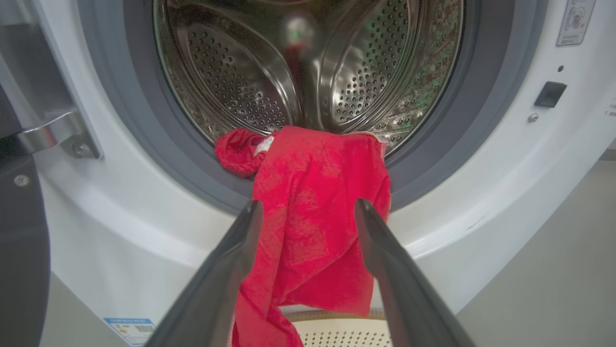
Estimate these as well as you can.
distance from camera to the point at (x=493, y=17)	19 cm
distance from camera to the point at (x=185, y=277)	28 cm
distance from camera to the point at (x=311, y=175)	24 cm
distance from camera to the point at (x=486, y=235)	27 cm
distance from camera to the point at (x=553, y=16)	16 cm
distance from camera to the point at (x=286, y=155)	24 cm
